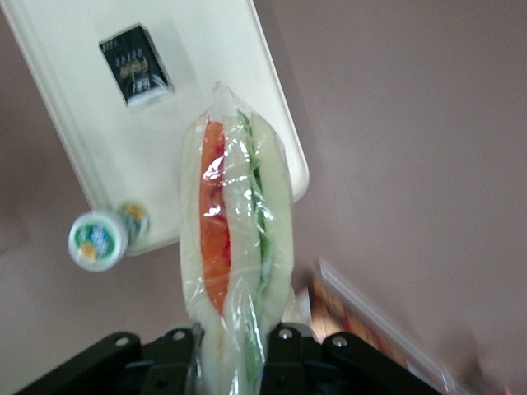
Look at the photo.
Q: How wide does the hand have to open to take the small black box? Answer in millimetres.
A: 51 millimetres.
